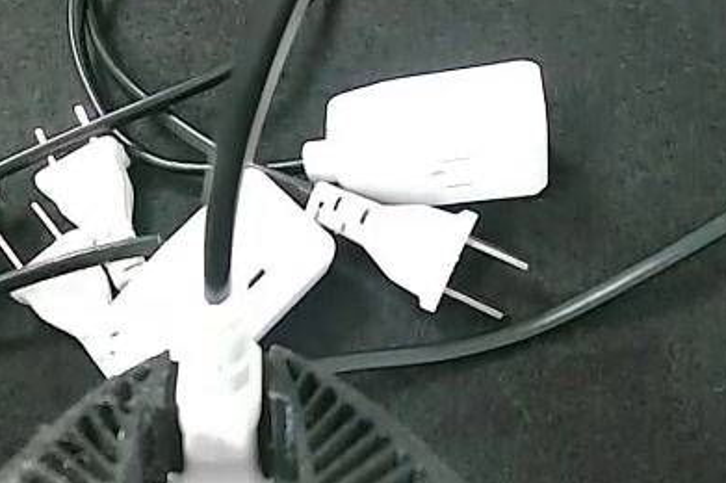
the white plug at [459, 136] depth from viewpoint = 185 mm.
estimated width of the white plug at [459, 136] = 29 mm.
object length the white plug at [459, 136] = 54 mm.
